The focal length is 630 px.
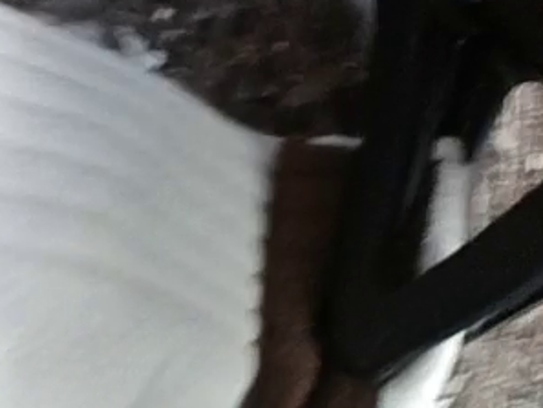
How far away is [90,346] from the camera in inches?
3.53

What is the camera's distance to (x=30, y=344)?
83 mm

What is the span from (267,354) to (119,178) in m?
0.04

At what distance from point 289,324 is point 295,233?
16 mm

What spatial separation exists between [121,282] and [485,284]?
0.05 m

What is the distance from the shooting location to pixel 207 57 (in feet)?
0.35

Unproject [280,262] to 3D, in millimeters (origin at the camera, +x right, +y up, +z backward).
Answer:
(2, -10, -110)

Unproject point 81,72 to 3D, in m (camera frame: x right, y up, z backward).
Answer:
(-0.028, 0.020, -0.090)

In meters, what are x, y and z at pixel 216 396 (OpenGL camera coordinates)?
(-0.009, -0.032, -0.102)

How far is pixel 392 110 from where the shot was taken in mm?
99

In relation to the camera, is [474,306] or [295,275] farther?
[295,275]

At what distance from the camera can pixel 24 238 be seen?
84 mm

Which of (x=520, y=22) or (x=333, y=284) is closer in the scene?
(x=520, y=22)

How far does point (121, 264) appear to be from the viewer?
9.4 centimetres

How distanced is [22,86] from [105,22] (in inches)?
0.68

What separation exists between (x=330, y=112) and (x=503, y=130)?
2.89 inches

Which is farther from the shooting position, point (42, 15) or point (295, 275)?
point (295, 275)

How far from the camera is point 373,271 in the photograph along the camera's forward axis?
100mm

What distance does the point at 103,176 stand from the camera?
0.09m

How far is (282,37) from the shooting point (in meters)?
0.12
